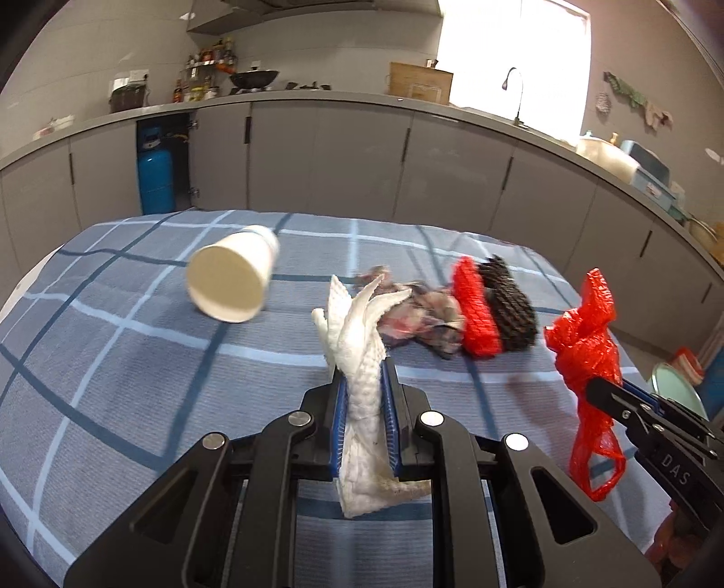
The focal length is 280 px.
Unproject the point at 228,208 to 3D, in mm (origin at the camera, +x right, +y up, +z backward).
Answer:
(-787, 521, -1449)

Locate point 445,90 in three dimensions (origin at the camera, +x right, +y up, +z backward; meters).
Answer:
(0.441, 1.108, -1.144)

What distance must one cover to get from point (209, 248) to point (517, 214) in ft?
3.833

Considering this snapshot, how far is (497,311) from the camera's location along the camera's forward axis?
241mm

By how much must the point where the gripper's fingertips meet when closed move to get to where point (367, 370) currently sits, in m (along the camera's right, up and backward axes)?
(0.002, 0.005, 0.019)

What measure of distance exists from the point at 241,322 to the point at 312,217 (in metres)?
0.244

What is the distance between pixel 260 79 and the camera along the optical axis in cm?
118.6

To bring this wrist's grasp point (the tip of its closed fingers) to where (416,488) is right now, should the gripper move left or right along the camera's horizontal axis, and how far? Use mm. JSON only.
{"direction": "right", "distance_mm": 22}

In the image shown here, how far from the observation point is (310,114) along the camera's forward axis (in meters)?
1.049

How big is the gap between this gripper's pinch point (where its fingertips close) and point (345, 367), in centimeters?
2.3

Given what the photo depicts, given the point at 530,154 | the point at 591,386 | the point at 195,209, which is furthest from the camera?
the point at 195,209

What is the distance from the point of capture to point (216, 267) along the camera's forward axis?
19.6 cm

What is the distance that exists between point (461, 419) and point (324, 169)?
4.053ft

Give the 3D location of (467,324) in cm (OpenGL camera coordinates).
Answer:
(8.7, -2.2, -22.1)

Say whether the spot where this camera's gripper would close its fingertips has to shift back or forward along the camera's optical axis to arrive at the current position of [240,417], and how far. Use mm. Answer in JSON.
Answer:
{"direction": "forward", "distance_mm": 20}

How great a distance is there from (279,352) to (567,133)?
6.111 feet

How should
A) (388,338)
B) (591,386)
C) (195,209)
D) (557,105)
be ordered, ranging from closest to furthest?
(591,386) < (388,338) < (557,105) < (195,209)

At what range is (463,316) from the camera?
227 mm

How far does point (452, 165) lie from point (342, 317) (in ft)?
3.584

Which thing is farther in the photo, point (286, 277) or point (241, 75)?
point (241, 75)

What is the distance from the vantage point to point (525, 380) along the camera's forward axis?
0.204 meters

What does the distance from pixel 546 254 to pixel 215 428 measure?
1.316 meters

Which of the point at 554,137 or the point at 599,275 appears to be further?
the point at 554,137

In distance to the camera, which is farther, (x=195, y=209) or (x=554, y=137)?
(x=195, y=209)

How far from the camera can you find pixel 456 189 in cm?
105.0

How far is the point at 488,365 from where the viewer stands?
21.6 centimetres

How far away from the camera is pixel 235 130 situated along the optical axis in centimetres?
117.3
